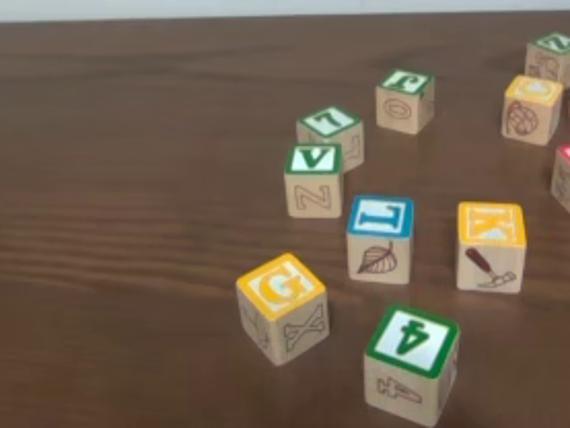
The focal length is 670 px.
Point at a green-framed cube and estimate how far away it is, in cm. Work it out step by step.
Location: (412, 361)
Opposite edges: (394, 414), (427, 313)
Span in the image = √((427 - 394)² + (414 - 313)²) = 106 px
Actual span ≈ 4.2 cm
Distance from the camera = focal length × actual span / span in the image = 670 × 4.2 / 106 = 26.5 cm
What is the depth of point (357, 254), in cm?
32.4
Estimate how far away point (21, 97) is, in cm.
53.4
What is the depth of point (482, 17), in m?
0.590
